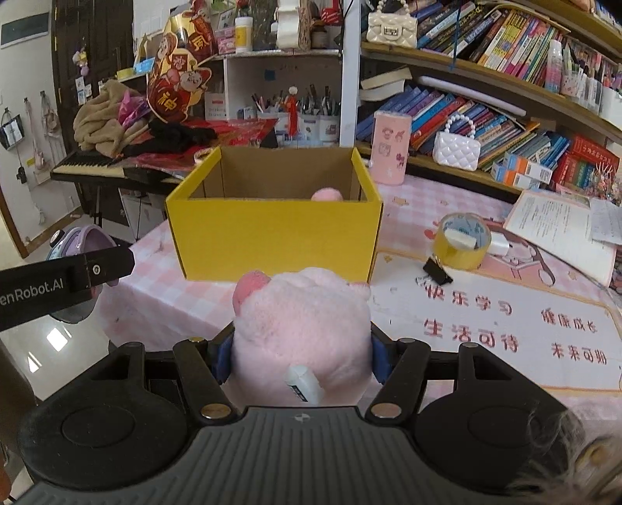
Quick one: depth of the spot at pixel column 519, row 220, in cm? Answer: 49.3
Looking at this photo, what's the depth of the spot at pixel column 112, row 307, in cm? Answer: 40.8
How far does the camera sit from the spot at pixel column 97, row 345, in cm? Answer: 106.7
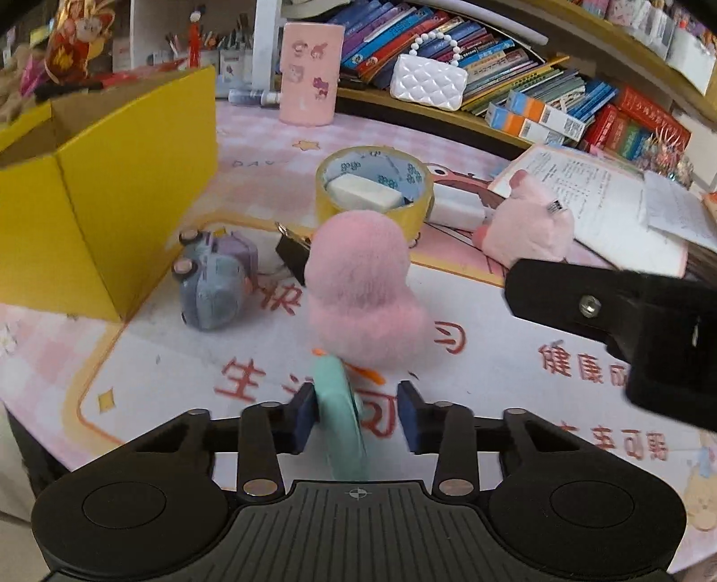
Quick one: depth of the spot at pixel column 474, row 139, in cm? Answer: 51.0
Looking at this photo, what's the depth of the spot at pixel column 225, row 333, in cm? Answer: 18.7
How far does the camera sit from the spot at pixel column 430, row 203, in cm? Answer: 28.9
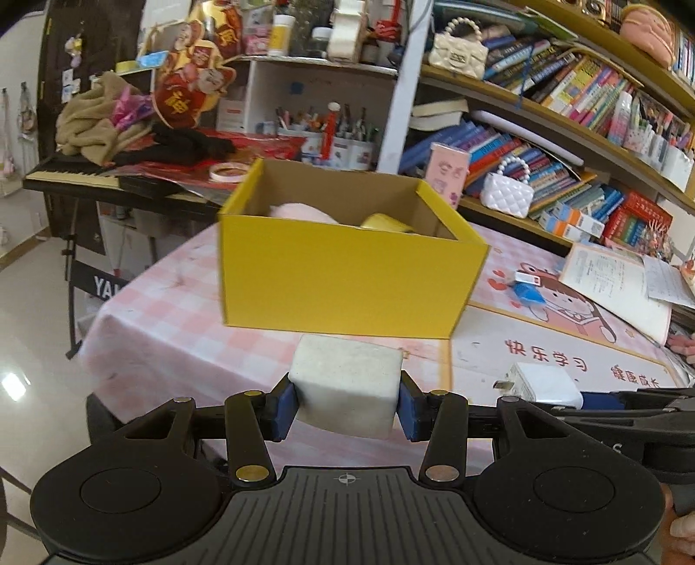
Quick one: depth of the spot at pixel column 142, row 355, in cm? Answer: 28.9
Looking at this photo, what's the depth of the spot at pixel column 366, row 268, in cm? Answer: 27.8
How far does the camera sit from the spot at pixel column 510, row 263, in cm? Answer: 56.5
